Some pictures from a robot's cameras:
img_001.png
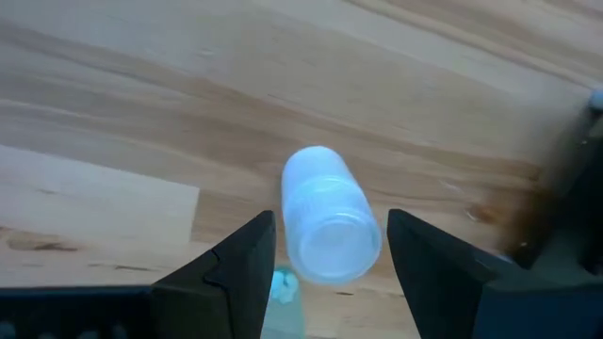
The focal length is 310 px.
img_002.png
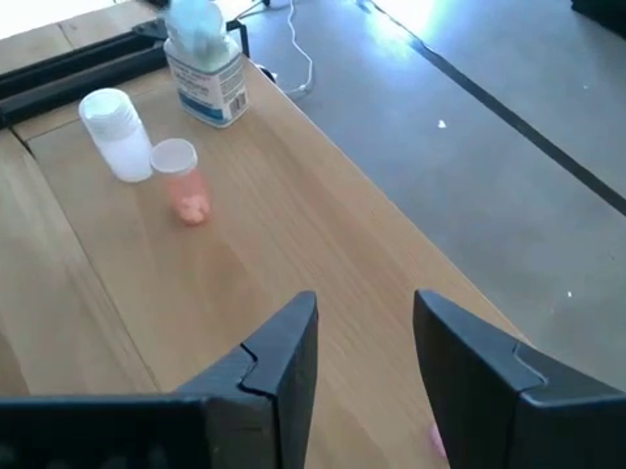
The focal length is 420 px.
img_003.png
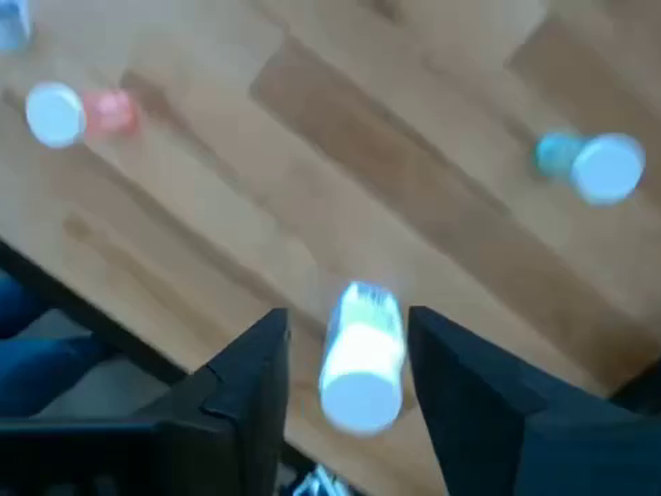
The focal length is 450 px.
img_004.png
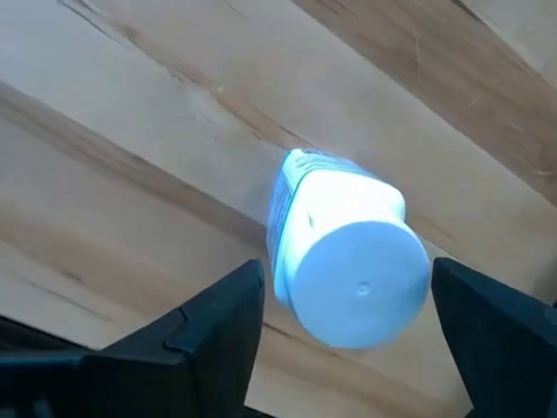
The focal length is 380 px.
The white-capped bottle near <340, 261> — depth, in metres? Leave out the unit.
0.09
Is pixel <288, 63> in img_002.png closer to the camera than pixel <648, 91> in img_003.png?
No.
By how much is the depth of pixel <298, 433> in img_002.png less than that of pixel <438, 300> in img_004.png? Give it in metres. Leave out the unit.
0.02
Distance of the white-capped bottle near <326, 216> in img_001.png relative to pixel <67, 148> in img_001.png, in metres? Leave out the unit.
0.13
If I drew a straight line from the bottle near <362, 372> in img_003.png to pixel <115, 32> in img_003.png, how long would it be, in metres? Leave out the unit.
0.23
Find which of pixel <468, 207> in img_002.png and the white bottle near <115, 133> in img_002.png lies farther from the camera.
pixel <468, 207> in img_002.png
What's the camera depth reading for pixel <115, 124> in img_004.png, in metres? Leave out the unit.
0.16
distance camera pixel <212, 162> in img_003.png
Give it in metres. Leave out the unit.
0.27
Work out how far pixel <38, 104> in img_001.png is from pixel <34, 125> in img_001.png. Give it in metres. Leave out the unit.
0.01
